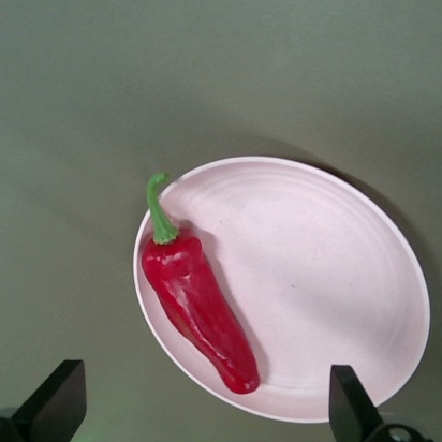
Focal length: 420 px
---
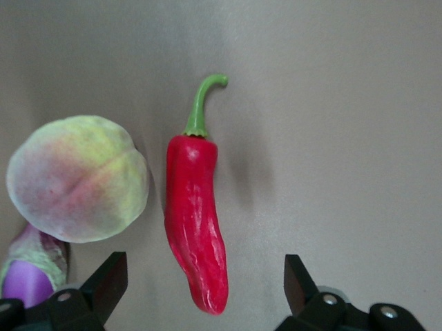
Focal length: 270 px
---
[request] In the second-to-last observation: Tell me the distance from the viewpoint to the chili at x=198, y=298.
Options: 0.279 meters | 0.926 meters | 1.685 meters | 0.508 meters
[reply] 0.279 meters
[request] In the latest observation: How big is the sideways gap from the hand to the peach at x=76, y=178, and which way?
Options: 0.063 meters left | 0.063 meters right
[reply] 0.063 meters left
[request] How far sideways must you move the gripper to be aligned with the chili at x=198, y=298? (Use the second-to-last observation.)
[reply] 0.014 meters left
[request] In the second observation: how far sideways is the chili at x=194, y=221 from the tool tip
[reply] 0.007 meters left
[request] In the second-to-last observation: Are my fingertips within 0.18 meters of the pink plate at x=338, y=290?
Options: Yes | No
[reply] Yes
